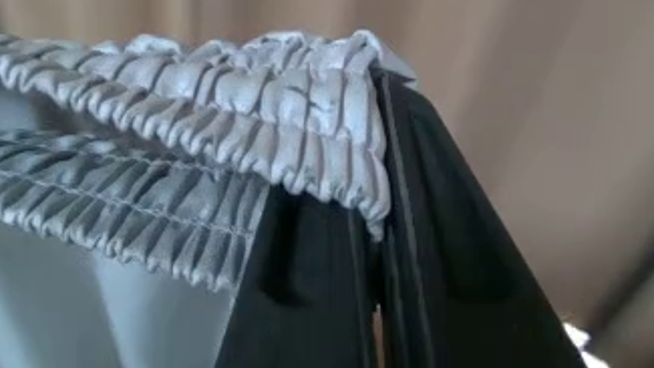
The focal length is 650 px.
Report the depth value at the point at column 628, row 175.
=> From the viewpoint of this photo, the point at column 628, row 175 is 89.0 centimeters away.
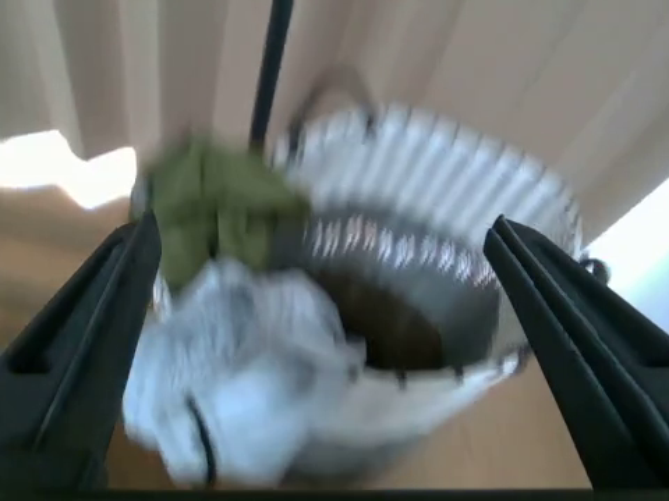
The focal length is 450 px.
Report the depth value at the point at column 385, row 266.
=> From the viewpoint of this photo, the point at column 385, row 266 is 78.6 centimeters away.
